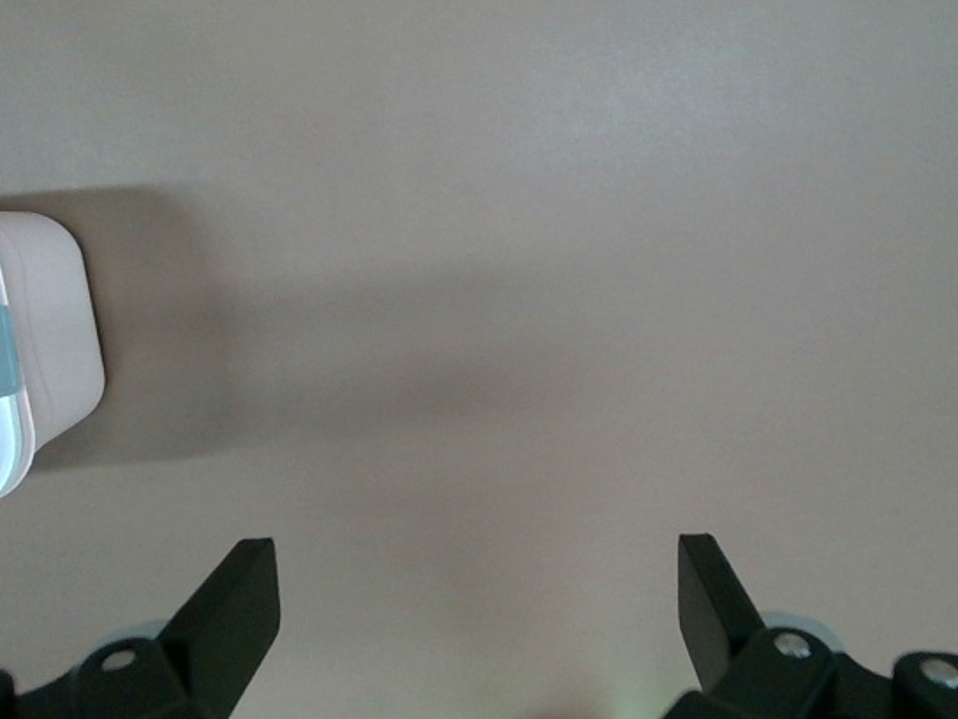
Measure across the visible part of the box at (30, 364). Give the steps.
Actual span ~ 20.9 cm
Edge pixels: (30, 214), (30, 466)
Span in pixels = 466 - 214 = 252 px
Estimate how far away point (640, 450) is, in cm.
63.9
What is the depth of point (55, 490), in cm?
66.9
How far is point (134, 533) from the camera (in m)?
0.67
